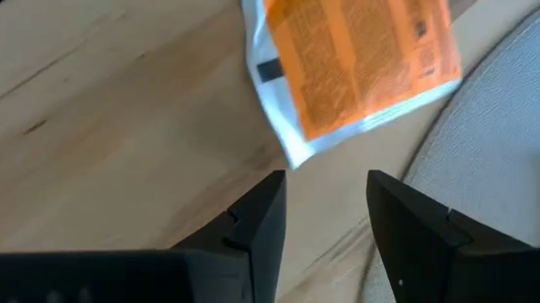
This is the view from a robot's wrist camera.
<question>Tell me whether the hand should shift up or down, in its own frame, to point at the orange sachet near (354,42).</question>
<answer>up</answer>
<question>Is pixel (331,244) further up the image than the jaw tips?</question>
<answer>no</answer>
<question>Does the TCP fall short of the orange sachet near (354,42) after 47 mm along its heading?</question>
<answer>no</answer>
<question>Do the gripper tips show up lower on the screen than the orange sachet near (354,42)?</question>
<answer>yes</answer>
